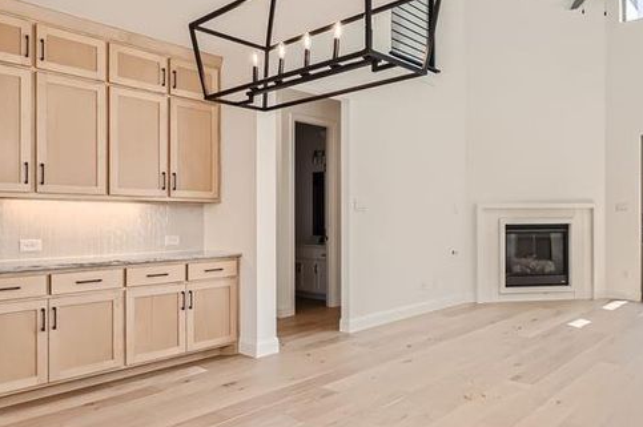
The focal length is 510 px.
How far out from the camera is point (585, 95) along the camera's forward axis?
6681 mm

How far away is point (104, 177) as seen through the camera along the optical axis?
425 cm

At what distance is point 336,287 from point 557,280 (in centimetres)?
310

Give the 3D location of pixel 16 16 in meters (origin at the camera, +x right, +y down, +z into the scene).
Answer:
(-1.94, -1.30, 3.89)

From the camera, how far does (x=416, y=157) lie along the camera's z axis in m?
6.04

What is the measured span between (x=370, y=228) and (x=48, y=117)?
294 centimetres

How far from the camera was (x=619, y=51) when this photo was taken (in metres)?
6.46

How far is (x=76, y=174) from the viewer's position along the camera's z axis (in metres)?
4.14

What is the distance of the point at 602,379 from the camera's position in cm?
331

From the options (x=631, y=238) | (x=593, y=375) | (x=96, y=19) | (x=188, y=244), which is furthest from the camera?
(x=631, y=238)

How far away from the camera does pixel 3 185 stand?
3.86 m

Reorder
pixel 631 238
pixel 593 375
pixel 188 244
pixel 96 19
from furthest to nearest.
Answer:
1. pixel 631 238
2. pixel 188 244
3. pixel 96 19
4. pixel 593 375

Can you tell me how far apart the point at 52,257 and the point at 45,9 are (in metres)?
1.77

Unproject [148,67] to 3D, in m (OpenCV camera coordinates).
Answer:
(-1.31, -1.17, 4.46)

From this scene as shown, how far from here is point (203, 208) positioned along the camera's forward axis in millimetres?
5042

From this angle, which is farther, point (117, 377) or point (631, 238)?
point (631, 238)

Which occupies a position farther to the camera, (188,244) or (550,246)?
(550,246)

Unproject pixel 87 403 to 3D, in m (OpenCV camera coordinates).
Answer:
(-1.45, 1.24, 3.66)

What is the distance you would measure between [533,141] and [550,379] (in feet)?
14.2

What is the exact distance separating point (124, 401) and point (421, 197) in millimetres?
3758

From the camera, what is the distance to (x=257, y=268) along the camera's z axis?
450 centimetres

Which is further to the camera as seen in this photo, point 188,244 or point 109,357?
point 188,244

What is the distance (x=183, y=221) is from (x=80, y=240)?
81 cm
